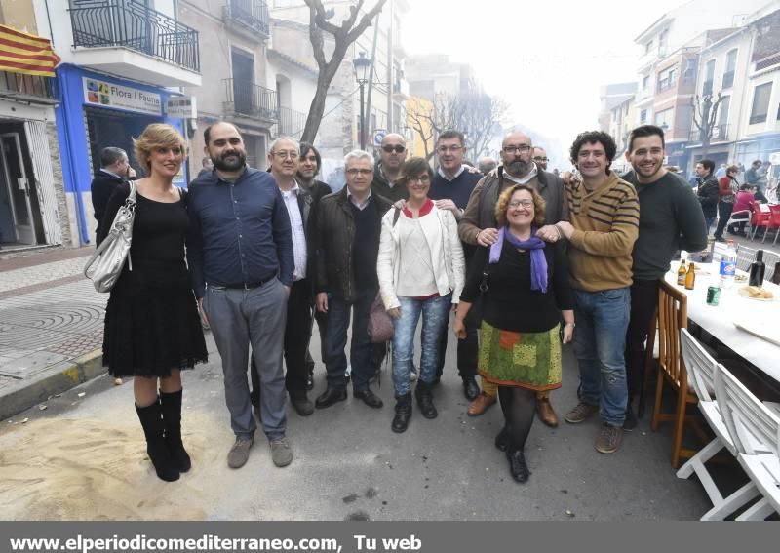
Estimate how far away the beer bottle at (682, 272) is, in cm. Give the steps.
Edges: (684, 259), (679, 285)
Physical span ≈ 23.6 cm
Span in the image = sqrt((684 - 679)^2 + (285 - 259)^2) = 26 px
Focal length ≈ 460 px
Depth = focal length * physical span / span in the image = 460 * 23.6 / 26 = 417.5 cm
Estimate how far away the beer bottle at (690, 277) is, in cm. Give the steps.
Edges: (692, 262), (688, 289)
Physical span ≈ 23.8 cm
Span in the image = sqrt((692 - 688)^2 + (289 - 262)^2) = 27 px
Depth = focal length * physical span / span in the image = 460 * 23.8 / 27 = 405.5 cm
